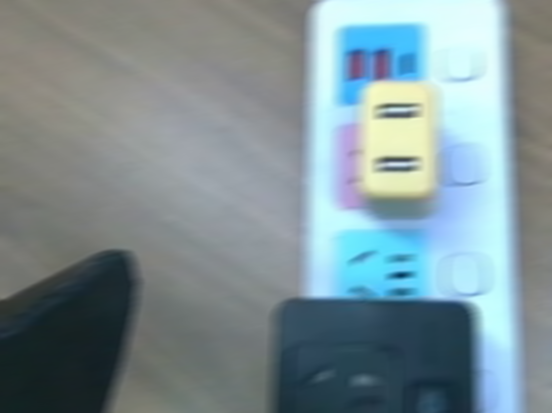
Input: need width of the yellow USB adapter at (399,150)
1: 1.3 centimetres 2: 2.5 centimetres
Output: 2
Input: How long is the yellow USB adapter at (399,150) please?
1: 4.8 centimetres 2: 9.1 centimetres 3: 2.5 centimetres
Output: 1
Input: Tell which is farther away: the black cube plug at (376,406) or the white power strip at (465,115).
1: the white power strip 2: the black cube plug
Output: 1
